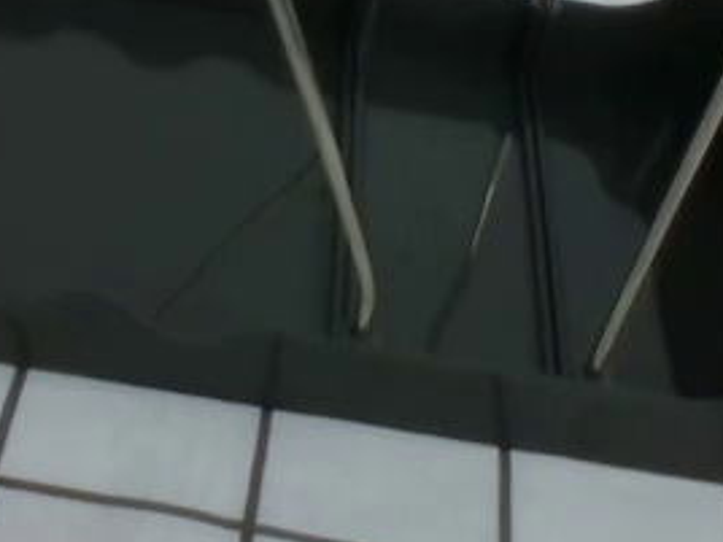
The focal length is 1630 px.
What's the straight distance from the spot at pixel (x=608, y=55) over to the spot at pixel (x=28, y=254) in cm? Tell me briefly.
My estimate is 17.4 cm.

depth of the spot at pixel (x=314, y=44)
Measure in cm. Tell me briefly.
43.8 cm, roughly.

What's the straight distance from the spot at pixel (x=44, y=529) over to the spot at pixel (x=314, y=44) in cm? Tell me briefly.
Straight line: 17.8 cm.

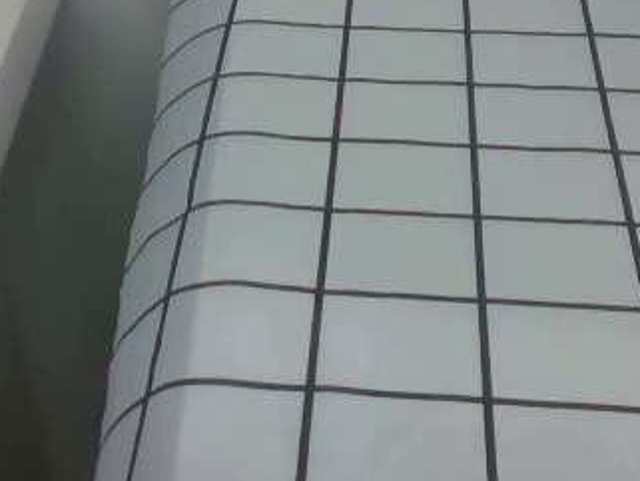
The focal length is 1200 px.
What's the straight distance from the spot at pixel (x=26, y=314) over to the spot at pixel (x=533, y=302) in cm? Tell me briefly.
My estimate is 44.5 cm.

depth of the spot at pixel (x=34, y=16)
Measure in cm. Tell me briefly.
52.3 cm, roughly.

What's the straight distance from the spot at pixel (x=609, y=244) over to the spot at pixel (x=222, y=392) in cm? Tell me briefly.
Straight line: 13.9 cm.

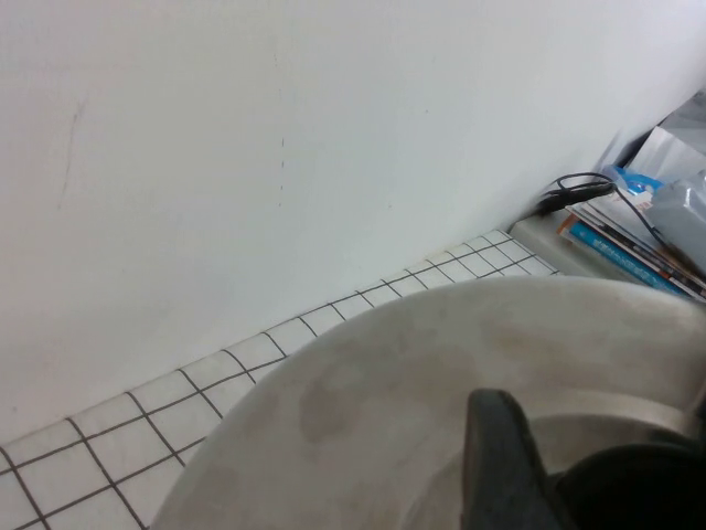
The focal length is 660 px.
What's the straight distance from the spot at pixel (x=471, y=456) over to the spot at pixel (x=164, y=331) in cm? Tell me briefly.
My estimate is 43.7 cm.

depth of the spot at pixel (x=510, y=29)
Measure in cm. Tell me briefly.
53.0 cm, roughly.

What's the straight distance from the spot at pixel (x=520, y=436) over to the spot at pixel (x=355, y=86) in cm? Tell me briefly.
Straight line: 38.5 cm.

